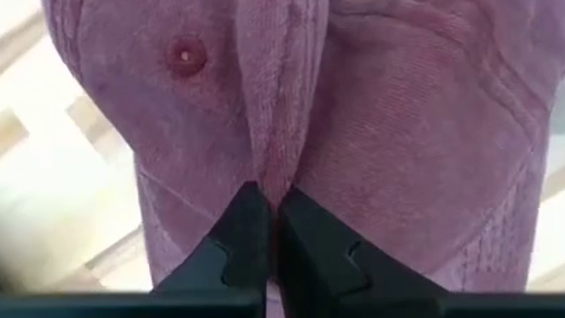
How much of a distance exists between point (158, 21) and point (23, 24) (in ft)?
0.708

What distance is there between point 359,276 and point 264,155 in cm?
3.6

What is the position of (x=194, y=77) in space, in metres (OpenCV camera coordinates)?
(-0.021, -0.019, 0.104)

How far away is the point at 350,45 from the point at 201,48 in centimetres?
4.1

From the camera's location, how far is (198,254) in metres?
0.070

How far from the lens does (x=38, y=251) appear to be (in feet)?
1.000

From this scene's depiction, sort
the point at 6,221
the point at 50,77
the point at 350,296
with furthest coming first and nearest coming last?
1. the point at 6,221
2. the point at 50,77
3. the point at 350,296

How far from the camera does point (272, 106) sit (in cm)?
9.5

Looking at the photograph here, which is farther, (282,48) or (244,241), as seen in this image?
(282,48)

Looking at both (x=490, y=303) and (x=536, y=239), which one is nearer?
(x=490, y=303)

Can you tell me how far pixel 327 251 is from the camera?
0.237ft

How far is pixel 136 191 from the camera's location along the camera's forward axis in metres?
0.297

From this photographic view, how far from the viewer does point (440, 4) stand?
0.131 meters

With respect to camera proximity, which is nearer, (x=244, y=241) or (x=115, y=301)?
(x=115, y=301)

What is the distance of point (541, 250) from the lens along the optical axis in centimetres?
32.4

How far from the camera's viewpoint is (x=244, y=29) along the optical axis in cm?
9.7

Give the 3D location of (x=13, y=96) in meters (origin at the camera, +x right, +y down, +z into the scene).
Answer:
(-0.176, -0.040, 0.275)

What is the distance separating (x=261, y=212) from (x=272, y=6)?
44 mm

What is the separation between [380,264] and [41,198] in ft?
0.946

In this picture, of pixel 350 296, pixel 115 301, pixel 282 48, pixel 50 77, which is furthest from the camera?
pixel 50 77

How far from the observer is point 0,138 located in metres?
0.282

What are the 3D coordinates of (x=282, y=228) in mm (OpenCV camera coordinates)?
(0, 13, 87)

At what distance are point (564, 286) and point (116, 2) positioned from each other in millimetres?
348
